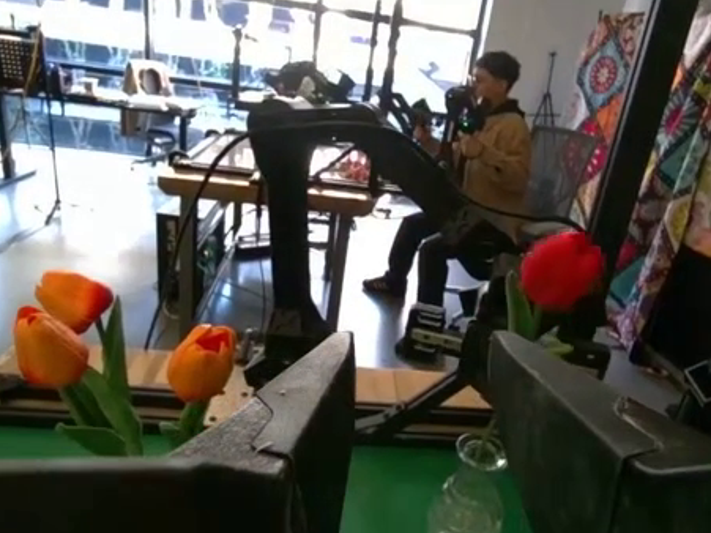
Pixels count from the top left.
Q: distance between the spot at 399,144 and the spot at 219,447?
a. 0.48 meters
b. 0.81 meters
c. 1.38 meters
a.
I'd like the distance from the camera to the spot at 366,352.
a. 5.24 meters
b. 2.51 meters
c. 1.21 meters
d. 10.93 meters
b.
Find the distance between the spot at 219,447 and the camera.
a. 0.06 meters
b. 0.11 meters
c. 0.03 meters
a.
